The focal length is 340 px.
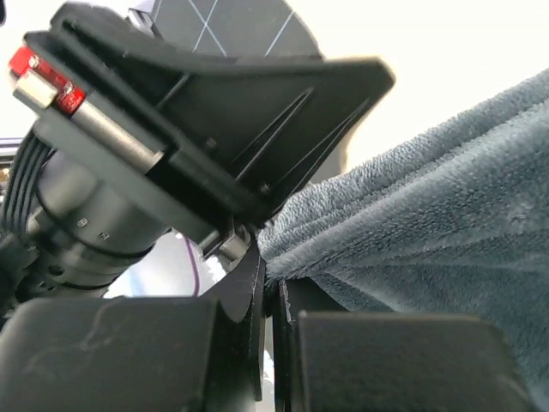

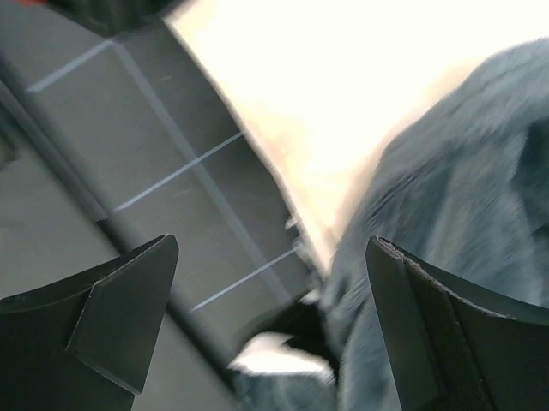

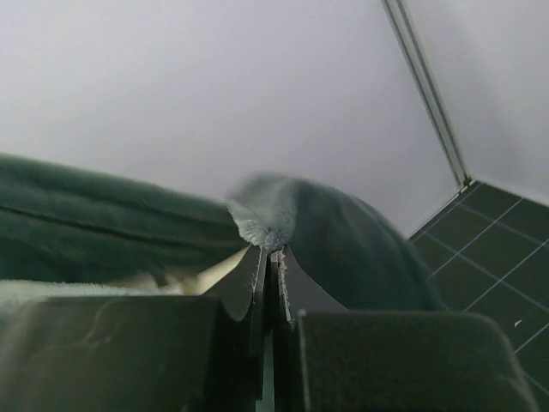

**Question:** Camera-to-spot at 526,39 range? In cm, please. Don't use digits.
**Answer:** forty-seven centimetres

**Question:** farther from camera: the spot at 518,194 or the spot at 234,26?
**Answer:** the spot at 518,194

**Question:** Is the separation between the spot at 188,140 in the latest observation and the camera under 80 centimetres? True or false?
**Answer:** true

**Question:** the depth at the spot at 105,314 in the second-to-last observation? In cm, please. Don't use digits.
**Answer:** nine centimetres

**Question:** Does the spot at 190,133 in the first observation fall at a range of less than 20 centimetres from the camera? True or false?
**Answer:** true

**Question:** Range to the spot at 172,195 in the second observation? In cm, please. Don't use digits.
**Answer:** twenty-six centimetres

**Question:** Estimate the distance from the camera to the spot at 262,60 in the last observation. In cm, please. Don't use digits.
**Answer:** fifty-nine centimetres

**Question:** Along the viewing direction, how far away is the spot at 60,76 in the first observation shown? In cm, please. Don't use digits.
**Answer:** ten centimetres

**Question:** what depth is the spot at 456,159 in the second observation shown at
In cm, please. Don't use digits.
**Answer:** fourteen centimetres

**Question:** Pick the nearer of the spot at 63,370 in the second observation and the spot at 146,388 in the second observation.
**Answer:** the spot at 63,370 in the second observation

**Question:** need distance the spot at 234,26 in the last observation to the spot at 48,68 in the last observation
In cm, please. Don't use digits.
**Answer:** twenty-nine centimetres

